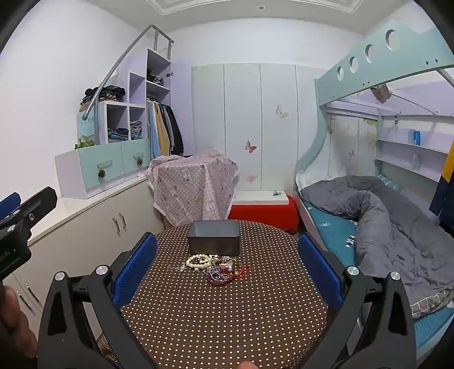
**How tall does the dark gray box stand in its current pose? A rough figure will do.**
7 cm.

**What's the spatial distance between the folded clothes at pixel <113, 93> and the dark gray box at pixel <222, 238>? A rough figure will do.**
122 cm.

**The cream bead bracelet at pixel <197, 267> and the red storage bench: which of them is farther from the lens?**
The red storage bench.

